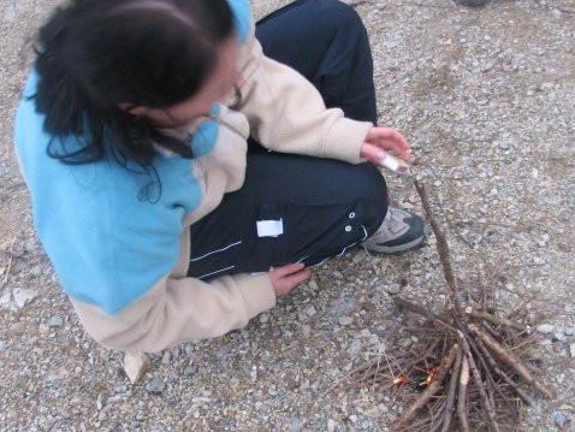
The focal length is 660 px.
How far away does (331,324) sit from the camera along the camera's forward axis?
185 cm

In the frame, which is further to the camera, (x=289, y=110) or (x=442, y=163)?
(x=442, y=163)

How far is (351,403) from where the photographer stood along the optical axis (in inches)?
66.1

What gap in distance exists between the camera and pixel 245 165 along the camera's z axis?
1585 millimetres

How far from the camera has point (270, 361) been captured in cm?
182

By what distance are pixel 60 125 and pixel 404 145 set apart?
0.91 metres

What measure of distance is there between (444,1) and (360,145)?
1.34m

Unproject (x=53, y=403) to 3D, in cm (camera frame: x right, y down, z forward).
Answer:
(-66, 53, 186)

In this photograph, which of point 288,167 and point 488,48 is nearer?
point 288,167

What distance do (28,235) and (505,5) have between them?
2.01 m

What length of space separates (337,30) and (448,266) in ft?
2.29

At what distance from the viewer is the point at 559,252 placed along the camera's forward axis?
1862mm

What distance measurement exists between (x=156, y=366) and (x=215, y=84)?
1.06 metres

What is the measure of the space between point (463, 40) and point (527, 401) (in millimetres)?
1493

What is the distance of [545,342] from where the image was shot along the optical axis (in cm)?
168

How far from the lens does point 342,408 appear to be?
168cm

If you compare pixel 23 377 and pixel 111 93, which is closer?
pixel 111 93

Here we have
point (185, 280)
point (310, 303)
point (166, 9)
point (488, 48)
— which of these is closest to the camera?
point (166, 9)

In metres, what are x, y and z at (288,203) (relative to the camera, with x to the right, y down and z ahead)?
(0.00, -0.03, 1.62)

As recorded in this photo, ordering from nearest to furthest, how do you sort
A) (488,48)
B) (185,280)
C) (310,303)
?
(185,280) → (310,303) → (488,48)

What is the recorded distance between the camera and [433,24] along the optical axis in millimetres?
2641

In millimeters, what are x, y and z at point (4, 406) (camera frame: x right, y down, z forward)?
(-807, 542, 1877)

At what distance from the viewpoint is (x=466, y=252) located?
6.30 feet
